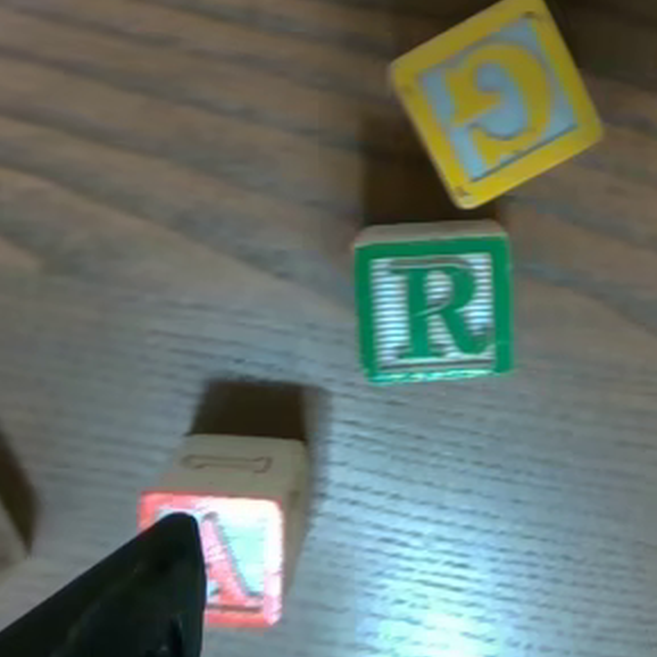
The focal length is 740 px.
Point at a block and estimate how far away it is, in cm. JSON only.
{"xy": [235, 535], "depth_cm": 15.1}
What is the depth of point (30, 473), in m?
0.181
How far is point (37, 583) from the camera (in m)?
0.187
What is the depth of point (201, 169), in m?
0.167
